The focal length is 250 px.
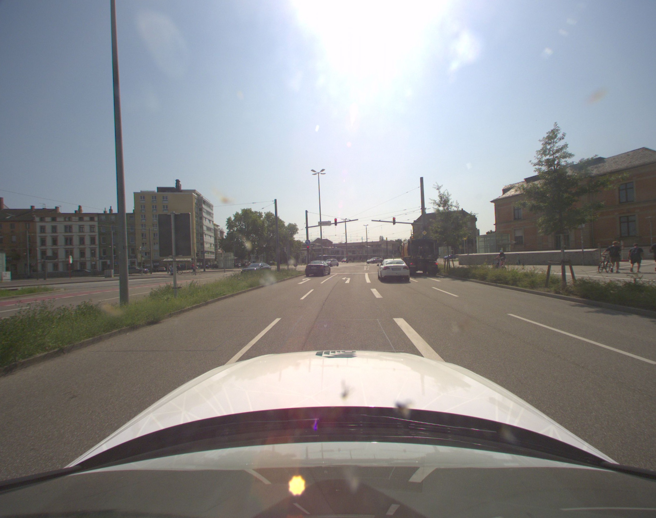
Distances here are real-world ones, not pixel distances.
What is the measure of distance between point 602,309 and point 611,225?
127 ft

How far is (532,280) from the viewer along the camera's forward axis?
33.2 feet

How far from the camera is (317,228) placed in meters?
28.8

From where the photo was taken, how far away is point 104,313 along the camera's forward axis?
5143 mm

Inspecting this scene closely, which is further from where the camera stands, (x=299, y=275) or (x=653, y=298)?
(x=299, y=275)

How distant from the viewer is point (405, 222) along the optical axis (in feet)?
95.4

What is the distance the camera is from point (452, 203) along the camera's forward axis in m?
20.5

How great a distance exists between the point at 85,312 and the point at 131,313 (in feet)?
2.88

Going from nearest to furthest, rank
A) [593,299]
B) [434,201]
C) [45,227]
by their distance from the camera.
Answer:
[593,299] → [434,201] → [45,227]

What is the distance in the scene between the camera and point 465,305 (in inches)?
304

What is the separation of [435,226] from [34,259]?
99.7 m

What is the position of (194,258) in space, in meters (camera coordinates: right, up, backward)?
(-5.25, -0.04, -9.33)

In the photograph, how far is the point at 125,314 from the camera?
5.40 metres

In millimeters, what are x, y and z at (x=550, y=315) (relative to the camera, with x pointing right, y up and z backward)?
(5455, -1442, -6159)

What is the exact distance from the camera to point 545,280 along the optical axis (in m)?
10.2

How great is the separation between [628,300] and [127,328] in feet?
41.5

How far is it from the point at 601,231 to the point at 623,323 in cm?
4049

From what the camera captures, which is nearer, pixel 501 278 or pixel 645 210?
pixel 501 278

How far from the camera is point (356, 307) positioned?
760 centimetres

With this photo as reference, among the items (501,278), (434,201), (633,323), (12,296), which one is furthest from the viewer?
(434,201)

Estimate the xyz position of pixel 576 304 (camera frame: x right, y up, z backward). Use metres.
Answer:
(7.42, -1.40, -7.47)

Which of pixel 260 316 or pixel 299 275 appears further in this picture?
pixel 299 275

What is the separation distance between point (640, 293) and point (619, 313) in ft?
3.39
